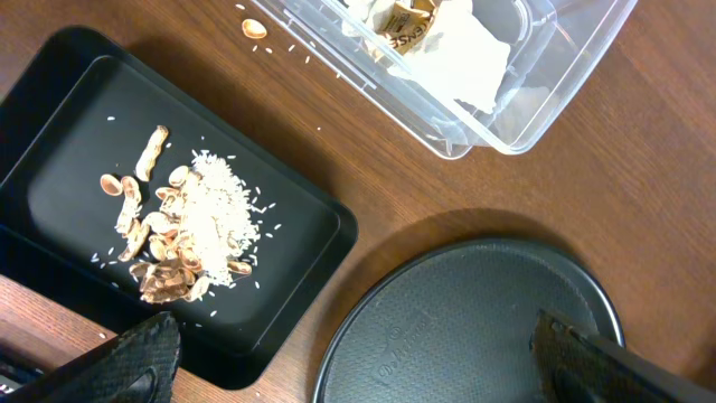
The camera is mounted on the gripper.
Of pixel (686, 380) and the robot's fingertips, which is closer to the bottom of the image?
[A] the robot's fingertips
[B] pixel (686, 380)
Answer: B
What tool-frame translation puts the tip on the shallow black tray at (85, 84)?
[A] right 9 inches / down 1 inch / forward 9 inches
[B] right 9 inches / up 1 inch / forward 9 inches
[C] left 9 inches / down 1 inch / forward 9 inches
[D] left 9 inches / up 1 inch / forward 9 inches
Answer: D
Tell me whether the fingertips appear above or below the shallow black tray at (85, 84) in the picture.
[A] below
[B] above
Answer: A
